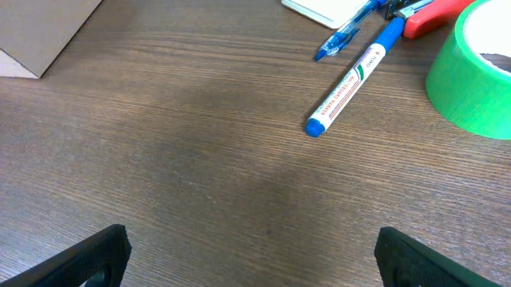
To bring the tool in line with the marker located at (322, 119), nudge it right.
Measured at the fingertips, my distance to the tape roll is one hundred seventy millimetres.
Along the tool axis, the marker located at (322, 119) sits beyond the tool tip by one hundred fourteen millimetres.
